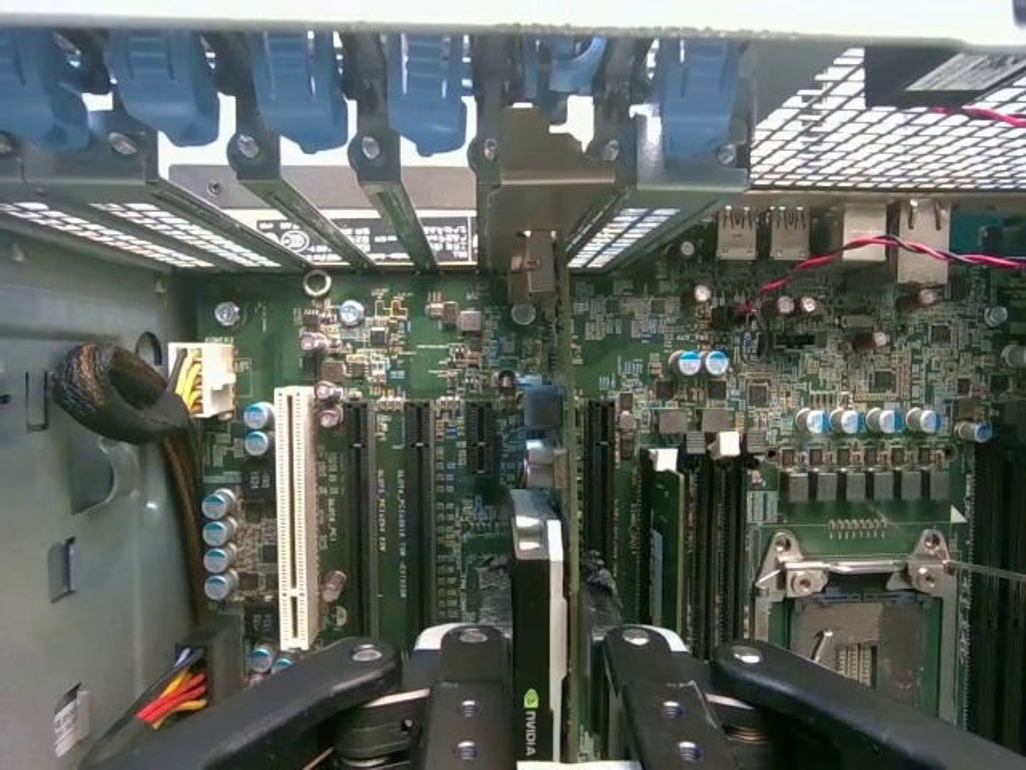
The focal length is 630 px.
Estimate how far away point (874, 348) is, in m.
0.221
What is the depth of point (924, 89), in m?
0.087
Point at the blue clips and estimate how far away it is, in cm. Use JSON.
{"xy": [289, 81], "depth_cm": 9.1}
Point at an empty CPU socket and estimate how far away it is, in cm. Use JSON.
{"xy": [848, 595], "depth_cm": 22.5}
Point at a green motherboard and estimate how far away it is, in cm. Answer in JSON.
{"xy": [417, 336], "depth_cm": 21.5}
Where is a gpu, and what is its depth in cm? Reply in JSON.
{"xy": [539, 600], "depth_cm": 13.1}
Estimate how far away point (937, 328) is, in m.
0.224
